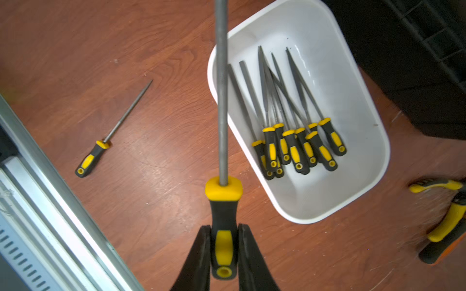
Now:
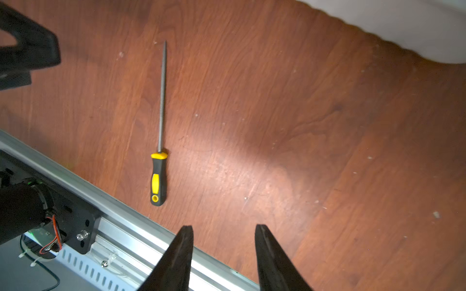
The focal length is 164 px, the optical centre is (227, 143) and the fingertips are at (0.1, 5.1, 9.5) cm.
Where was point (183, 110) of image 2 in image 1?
[138, 127]
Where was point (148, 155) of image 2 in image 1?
[94, 137]
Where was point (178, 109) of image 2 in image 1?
[135, 124]
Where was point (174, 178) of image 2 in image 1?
[104, 165]
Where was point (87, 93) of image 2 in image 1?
[69, 62]
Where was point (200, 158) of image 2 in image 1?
[131, 162]
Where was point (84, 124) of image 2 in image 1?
[49, 79]
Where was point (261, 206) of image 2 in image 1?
[154, 213]
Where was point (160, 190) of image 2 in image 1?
[88, 168]
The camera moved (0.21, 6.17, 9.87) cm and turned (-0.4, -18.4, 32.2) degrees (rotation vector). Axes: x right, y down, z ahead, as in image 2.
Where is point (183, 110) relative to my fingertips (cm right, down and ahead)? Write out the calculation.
In image 1: (138, 127)
Lens distortion: small
With the camera's turn undone = (138, 127) rotated by (0.4, 18.4, -32.2) degrees = (200, 159)
Shift in y = 159 − 110 = 49 px
Pixels from centre = 159 − 143 = 16 px
Depth = (focal length × move down − pixels from centre × move ahead) ÷ shift = (164 × 6.17 − 16 × 9.87) ÷ 49 = (1011.88 − 157.92) ÷ 49 = 853.96 ÷ 49 = 17.4 cm
Right of the camera ≈ -4.7 cm
Down from the camera ≈ -3.3 cm
From the fingertips = (right, down, depth) − fingertips = (-4.7, -3.3, 17.4) − (0.1, 5.1, 9.5) = (-4.8, -8.4, 7.9) cm
Would the fingertips close on that exact spot? no
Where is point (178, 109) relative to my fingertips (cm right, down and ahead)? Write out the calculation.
In image 1: (135, 124)
Lens distortion: small
With the camera's turn undone = (135, 124) rotated by (0.4, 18.4, -32.2) degrees = (196, 158)
Shift in y = 158 − 109 = 49 px
Pixels from centre = 158 − 143 = 15 px
Depth = (focal length × move down − pixels from centre × move ahead) ÷ shift = (164 × 6.17 − 15 × 9.87) ÷ 49 = (1011.88 − 148.05) ÷ 49 = 863.83 ÷ 49 = 17.6 cm
Right of the camera ≈ -5.3 cm
Down from the camera ≈ -3.4 cm
From the fingertips = (right, down, depth) − fingertips = (-5.3, -3.4, 17.6) − (0.1, 5.1, 9.5) = (-5.4, -8.5, 8.1) cm
Would the fingertips close on that exact spot? no
